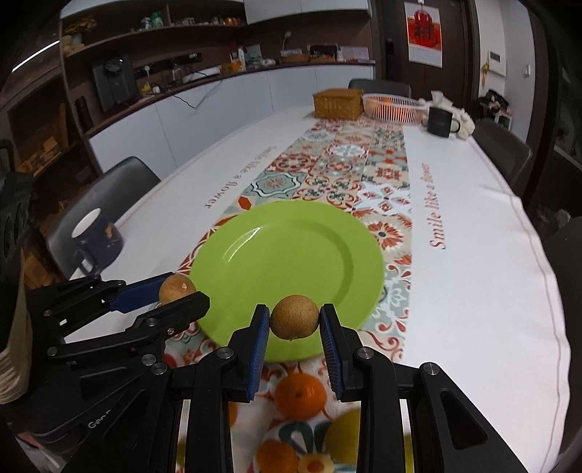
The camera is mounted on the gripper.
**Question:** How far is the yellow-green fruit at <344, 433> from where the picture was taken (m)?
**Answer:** 0.108 m

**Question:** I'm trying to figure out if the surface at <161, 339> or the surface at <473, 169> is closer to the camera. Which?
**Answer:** the surface at <161, 339>

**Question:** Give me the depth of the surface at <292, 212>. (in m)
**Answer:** 0.307 m

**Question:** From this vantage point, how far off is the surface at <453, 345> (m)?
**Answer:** 0.169 m

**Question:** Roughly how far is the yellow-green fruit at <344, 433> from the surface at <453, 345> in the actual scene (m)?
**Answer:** 0.144 m

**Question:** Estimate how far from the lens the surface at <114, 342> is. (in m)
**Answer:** 0.072 m

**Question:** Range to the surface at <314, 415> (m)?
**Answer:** 0.137 m

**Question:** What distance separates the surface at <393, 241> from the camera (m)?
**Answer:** 0.273 m

